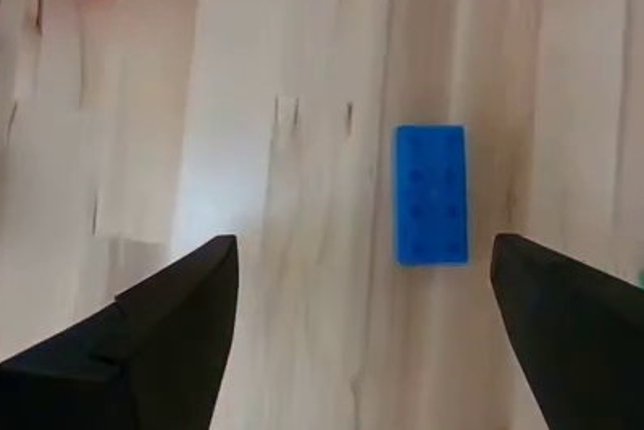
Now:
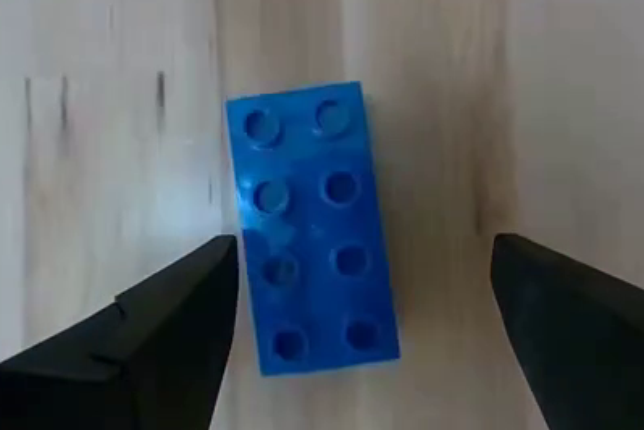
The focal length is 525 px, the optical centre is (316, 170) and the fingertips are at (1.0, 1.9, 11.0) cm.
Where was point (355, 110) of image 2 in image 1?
[460, 140]
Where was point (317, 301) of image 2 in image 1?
[432, 228]
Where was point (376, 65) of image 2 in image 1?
[466, 107]
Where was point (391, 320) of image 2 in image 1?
[466, 242]
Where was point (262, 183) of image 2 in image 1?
[414, 170]
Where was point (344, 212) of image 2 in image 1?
[451, 189]
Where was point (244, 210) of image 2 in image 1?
[403, 182]
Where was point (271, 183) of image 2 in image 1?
[419, 171]
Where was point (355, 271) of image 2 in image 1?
[453, 216]
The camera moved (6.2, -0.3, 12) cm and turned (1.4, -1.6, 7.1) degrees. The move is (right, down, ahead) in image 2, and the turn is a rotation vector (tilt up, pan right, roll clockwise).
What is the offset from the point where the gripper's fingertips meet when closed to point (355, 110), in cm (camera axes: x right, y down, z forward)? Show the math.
Match in image 1: (460, 140)
Lens distortion: small
With the camera's turn undone = (460, 140) rotated by (-1.4, 1.6, -7.1) degrees = (472, 134)
Shift in x = 472 - 355 = 117 px
Pixels from centre = 472 - 316 = 156 px
Depth = (focal length * move right - pixels from centre * move ahead) / shift = (525 * 6.2 - 156 * 12) / 117 = (3255 - 1872) / 117 = 1383 / 117 = 11.8 cm
Right of the camera = (x - centre x) * depth / focal length = (355 - 316) * 11.8 / 525 = 0.9 cm
Down from the camera = (y - centre y) * depth / focal length = (110 - 170) * 11.8 / 525 = -1.3 cm
Offset = (right, down, depth) - fingertips = (0.9, -1.3, 11.8) - (1.0, 1.9, 11.0) = (-0.1, -3.2, 0.8) cm
Between the fingers? no
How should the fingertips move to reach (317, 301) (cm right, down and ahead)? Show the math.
Match in image 1: (432, 228)
Lens distortion: small
With the camera's turn undone = (432, 228) rotated by (-1.4, 1.6, -7.1) degrees = (455, 226)
Shift in x = 455 - 317 = 138 px
Pixels from centre = 455 - 316 = 139 px
Depth = (focal length * move right - pixels from centre * move ahead) / shift = (525 * 6.2 - 139 * 12) / 138 = (3255 - 1668) / 138 = 1587 / 138 = 11.5 cm
Right of the camera = (x - centre x) * depth / focal length = (317 - 316) * 11.5 / 525 = 0.0 cm
Down from the camera = (y - centre y) * depth / focal length = (301 - 170) * 11.5 / 525 = 2.9 cm
Offset = (right, down, depth) - fingertips = (0.0, 2.9, 11.5) - (1.0, 1.9, 11.0) = (-1.0, 1.0, 0.5) cm
Between the fingers? maybe
